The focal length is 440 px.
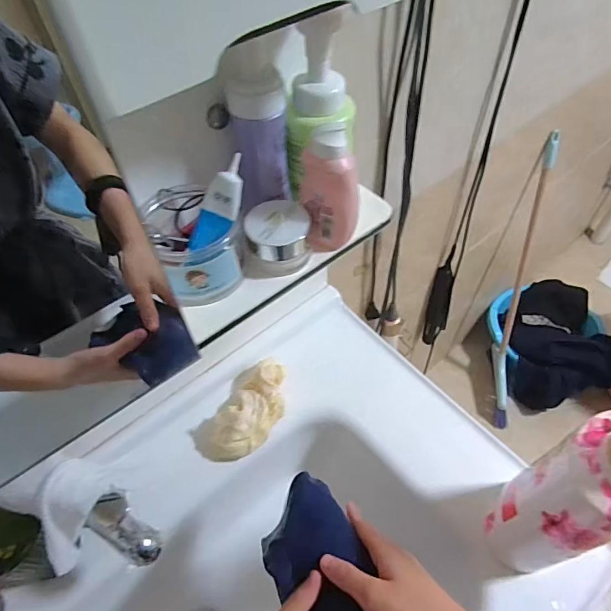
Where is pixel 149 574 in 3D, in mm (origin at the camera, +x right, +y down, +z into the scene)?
(-187, 323, 523)

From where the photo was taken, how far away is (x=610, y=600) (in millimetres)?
1118

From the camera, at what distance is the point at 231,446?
51.6 cm

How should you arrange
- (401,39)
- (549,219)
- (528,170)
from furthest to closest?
(549,219) > (528,170) > (401,39)

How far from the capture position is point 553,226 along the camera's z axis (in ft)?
6.040

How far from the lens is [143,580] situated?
20.42 inches

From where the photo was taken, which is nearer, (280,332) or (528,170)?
(280,332)

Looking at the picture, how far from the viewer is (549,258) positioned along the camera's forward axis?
1914 millimetres

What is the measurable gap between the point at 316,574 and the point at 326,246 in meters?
0.275

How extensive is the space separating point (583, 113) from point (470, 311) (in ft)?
2.195

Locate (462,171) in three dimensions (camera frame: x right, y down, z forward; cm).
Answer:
(27.4, -23.4, 76.2)

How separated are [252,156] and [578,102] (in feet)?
4.300

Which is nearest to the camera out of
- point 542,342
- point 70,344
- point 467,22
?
point 467,22

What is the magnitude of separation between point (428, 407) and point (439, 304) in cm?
51.7

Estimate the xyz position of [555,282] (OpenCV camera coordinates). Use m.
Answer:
(0.888, -0.082, 1.550)

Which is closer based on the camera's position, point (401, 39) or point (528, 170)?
point (401, 39)

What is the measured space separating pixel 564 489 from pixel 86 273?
689mm

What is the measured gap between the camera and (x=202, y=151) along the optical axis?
37.5 centimetres

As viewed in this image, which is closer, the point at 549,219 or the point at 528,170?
the point at 528,170

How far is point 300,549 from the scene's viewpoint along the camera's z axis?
37.6 cm

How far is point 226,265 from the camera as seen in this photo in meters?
0.355

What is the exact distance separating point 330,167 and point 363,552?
12.33 inches

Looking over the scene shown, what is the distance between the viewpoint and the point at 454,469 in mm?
536
